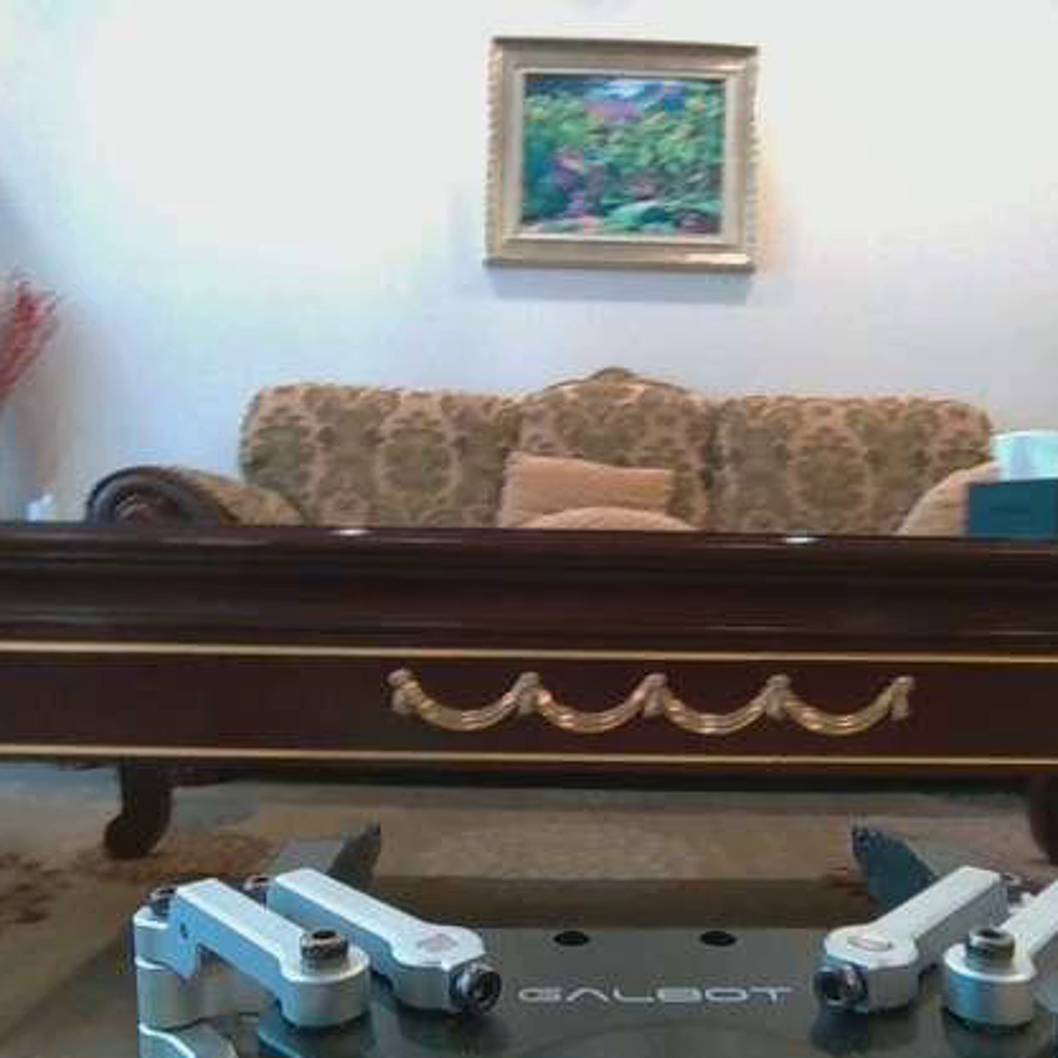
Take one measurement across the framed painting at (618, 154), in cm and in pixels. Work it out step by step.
Physical size: about 78.5 cm
Edges: (491, 152), (755, 157)
Apparent size = sqrt((755 - 491)^2 + (157 - 152)^2) = 264 px
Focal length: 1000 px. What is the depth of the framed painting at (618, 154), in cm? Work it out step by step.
Depth = focal length * physical size / apparent size = 1000 * 78.5 / 264 = 297.3 cm
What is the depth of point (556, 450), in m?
2.699
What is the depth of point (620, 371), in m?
2.888
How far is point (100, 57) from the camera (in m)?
2.929
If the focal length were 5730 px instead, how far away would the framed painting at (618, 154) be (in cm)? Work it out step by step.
Depth = focal length * physical size / apparent size = 5730 * 78.5 / 264 = 1703.8 cm
